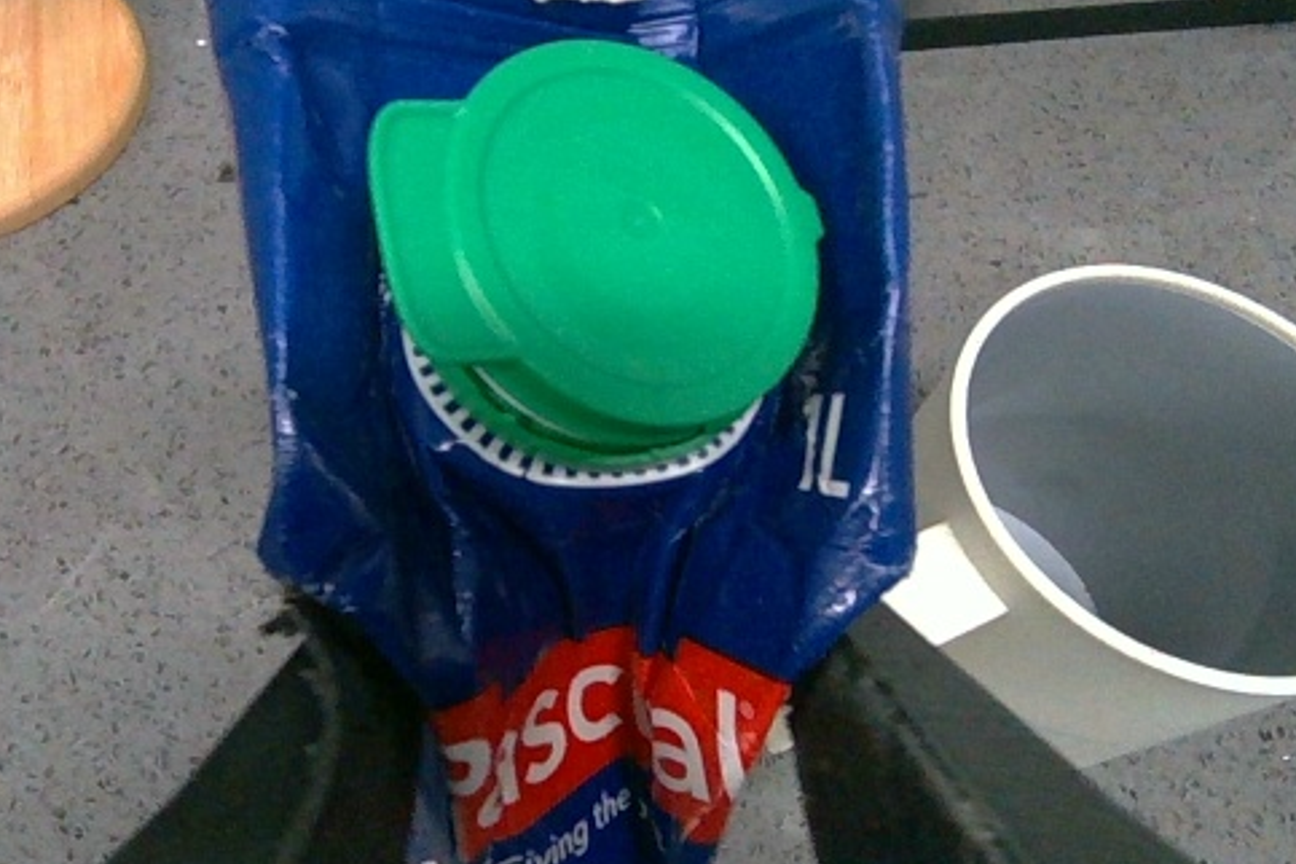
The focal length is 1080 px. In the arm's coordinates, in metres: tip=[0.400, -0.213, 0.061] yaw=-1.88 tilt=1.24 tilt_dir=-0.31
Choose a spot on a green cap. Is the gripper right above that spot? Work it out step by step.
Green cap: at (597, 234)
Going straight down, the gripper lands at: (602, 569)
Offset right in the image ≈ -0.004 m
Offset up in the image ≈ 0.001 m
Image right, in the arm's axes = (cos(yaw), sin(yaw)) = (cos(-1.88), sin(-1.88)) = (-0.304, -0.953)
Image up, in the arm's axes = (-sin(yaw), cos(yaw)) = (0.953, -0.304)
Move = offset right * image right + offset up * image up = -0.004 * (-0.304, -0.953) + 0.001 * (0.953, -0.304) = (0.002, 0.004) m
Target = tip + move = (0.400, -0.213) + (0.002, 0.004) = (0.402, -0.209) m
Distance to move = sqrt(0.002^2 + 0.004^2) = 0.004 m
Lined up (within 0.02 m)? 0.004 < 0.02, so yes
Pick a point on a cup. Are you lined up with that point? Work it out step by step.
Cup: at (1133, 570)
Going straight down, the gripper lands at: (602, 569)
Offset right in the image ≈ 0.144 m
Offset up in the image ≈ 0.078 m
Image right, in the arm's axes = (cos(yaw), sin(yaw)) = (cos(-1.88), sin(-1.88)) = (-0.304, -0.953)
Image up, in the arm's axes = (-sin(yaw), cos(yaw)) = (0.953, -0.304)
Move = offset right * image right + offset up * image up = 0.144 * (-0.304, -0.953) + 0.078 * (0.953, -0.304) = (0.031, -0.161) m
Target = tip + move = (0.400, -0.213) + (0.031, -0.161) = (0.431, -0.374) m
Distance to move = sqrt(0.031^2 + (-0.161)^2) = 0.164 m
Lined up (within 0.02 m)? 0.164 >= 0.02, so no
